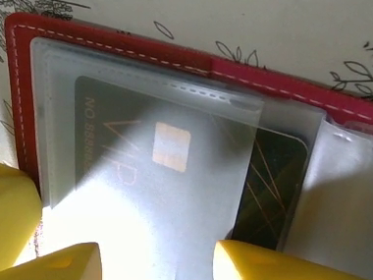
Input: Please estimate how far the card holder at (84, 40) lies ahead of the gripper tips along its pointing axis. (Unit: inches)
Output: around 1.1 in
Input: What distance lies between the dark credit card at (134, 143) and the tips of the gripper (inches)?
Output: around 1.1 in
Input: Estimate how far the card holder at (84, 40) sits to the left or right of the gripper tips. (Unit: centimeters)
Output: 1.9 cm to the left
